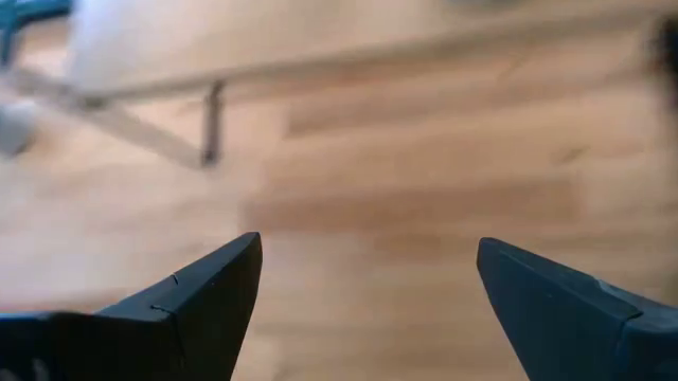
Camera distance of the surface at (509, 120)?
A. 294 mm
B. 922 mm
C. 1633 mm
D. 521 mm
A
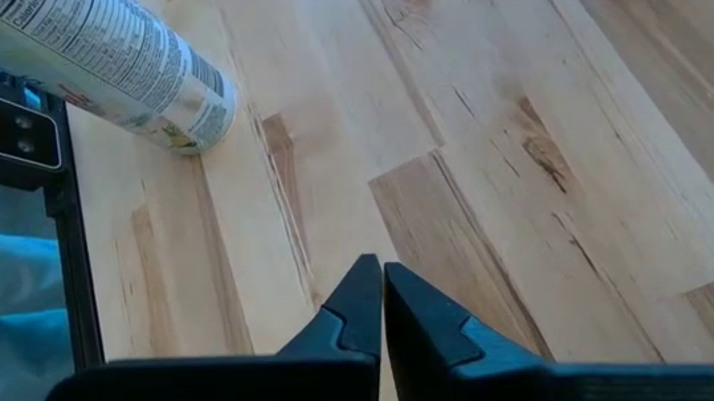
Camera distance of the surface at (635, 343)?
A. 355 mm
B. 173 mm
B
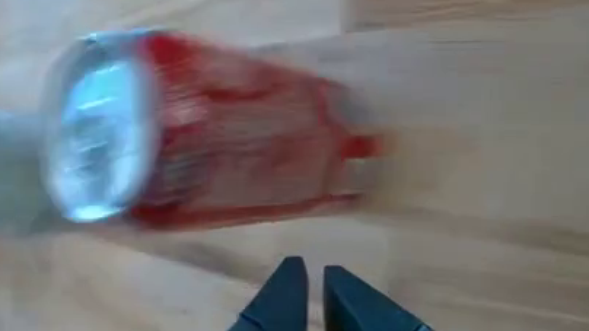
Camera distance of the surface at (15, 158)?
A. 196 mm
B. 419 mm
A
